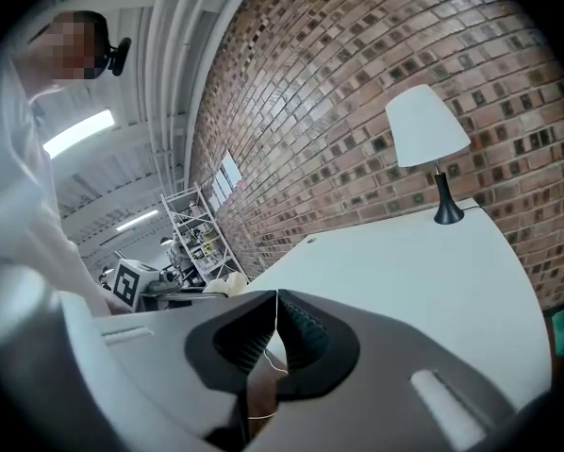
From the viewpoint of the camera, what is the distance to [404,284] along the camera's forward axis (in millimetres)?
228

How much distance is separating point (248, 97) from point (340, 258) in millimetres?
1033

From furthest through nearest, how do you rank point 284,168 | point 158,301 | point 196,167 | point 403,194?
point 196,167 → point 284,168 → point 403,194 → point 158,301

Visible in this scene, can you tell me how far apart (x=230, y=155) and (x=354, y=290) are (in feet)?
4.177

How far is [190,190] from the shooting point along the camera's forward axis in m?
2.102

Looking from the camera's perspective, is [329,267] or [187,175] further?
[187,175]

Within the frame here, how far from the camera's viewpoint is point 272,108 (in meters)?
0.641

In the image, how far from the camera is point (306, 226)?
88.6 cm

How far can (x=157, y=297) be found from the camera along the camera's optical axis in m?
0.160

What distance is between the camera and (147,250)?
10.291 feet

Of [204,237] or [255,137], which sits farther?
[204,237]

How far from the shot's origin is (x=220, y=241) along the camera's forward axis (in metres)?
2.465

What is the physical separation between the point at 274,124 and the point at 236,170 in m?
0.600

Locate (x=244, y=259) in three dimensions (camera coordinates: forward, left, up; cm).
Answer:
(206.3, 55.5, -49.8)

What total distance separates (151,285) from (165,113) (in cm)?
200.8

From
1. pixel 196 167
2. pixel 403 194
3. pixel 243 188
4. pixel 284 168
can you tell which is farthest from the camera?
pixel 196 167

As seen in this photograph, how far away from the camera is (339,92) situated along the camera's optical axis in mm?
407

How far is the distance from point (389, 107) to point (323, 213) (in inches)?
22.12

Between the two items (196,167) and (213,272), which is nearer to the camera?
(196,167)

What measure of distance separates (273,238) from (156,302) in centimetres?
106.6

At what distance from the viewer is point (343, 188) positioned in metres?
0.605

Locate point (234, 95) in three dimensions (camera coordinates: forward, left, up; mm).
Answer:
(756, 333, 923)

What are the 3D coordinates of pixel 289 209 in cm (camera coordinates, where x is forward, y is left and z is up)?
(92.4, -4.7, 10.5)
